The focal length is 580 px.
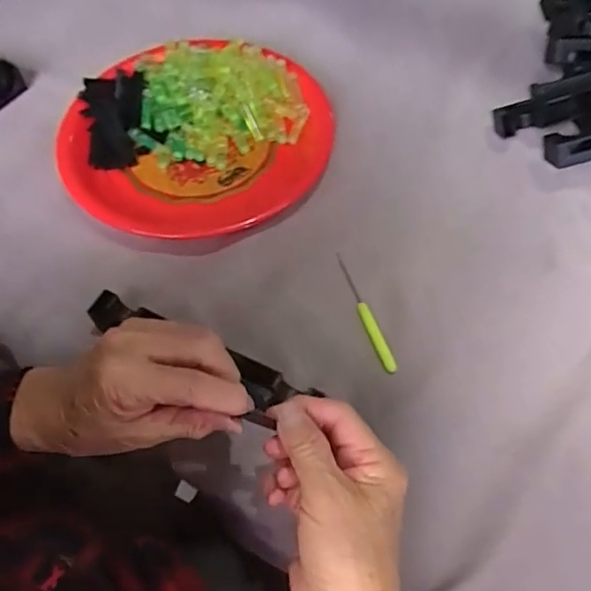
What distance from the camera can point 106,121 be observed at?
567 mm

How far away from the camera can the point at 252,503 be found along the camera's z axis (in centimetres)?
40.8

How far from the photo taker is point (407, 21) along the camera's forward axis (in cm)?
89.0

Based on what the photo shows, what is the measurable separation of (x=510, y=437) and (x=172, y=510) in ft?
1.217

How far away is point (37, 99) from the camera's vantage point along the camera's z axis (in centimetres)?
58.9

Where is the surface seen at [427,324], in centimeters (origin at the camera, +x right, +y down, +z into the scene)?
(10.7, 2.3, 47.5)

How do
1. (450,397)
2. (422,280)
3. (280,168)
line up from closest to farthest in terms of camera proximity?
1. (450,397)
2. (422,280)
3. (280,168)

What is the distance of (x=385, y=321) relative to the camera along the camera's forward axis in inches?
18.68

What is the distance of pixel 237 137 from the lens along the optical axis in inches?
22.80

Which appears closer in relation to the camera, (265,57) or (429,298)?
(429,298)

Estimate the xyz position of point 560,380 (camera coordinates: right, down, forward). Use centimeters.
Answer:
(20.3, 6.5, 44.7)

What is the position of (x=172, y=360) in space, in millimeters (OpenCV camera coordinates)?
(-66, 35, 312)

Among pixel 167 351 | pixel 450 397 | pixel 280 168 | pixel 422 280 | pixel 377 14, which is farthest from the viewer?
pixel 377 14

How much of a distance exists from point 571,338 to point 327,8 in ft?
1.938

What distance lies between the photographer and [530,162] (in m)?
0.566

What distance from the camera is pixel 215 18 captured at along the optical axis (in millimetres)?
802

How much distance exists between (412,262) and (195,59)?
307mm

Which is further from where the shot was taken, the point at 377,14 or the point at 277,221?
the point at 377,14

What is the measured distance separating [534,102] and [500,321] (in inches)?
9.62

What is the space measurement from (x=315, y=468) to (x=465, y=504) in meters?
0.154

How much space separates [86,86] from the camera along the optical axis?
58.8cm

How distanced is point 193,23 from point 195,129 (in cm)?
32.5

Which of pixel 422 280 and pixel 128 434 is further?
pixel 422 280
